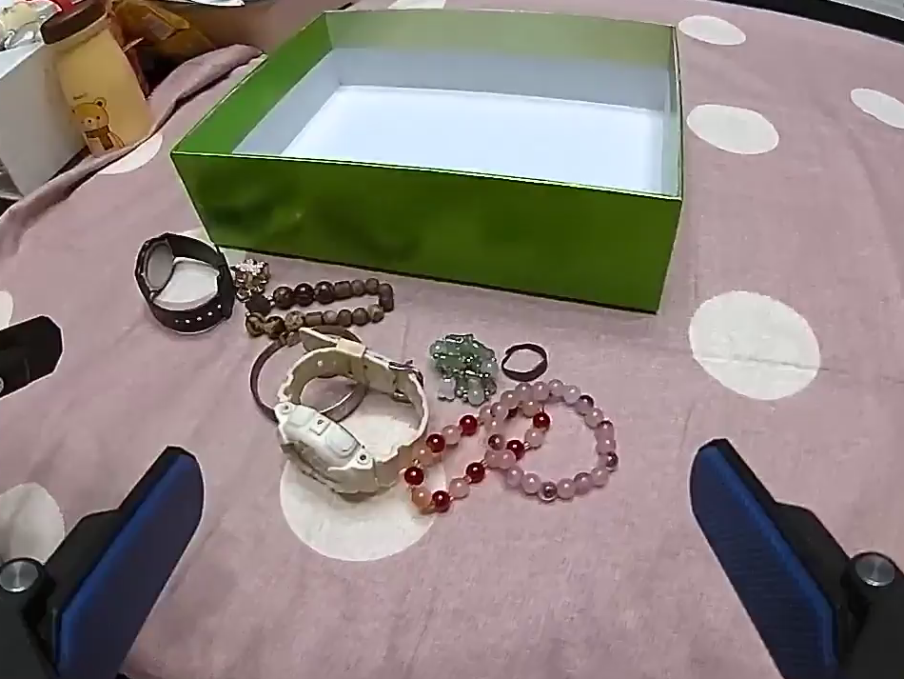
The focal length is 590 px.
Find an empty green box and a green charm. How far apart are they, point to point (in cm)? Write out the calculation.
Empty green box: at (430, 235), depth ≈ 29.2 cm
Green charm: at (463, 369), depth ≈ 26.6 cm
Offset in the image plane ≈ 6.5 cm
Depth offset = 29.2 - 26.6 = 2.6 cm
Distance = √(offset in the image plane² + depth offset²) = √(6.5² + 2.6²) = 7.0 cm
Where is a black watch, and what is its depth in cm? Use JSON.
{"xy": [185, 278], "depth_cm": 34.1}
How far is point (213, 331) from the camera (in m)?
0.31
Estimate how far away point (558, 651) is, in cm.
18.3
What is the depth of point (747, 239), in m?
0.32
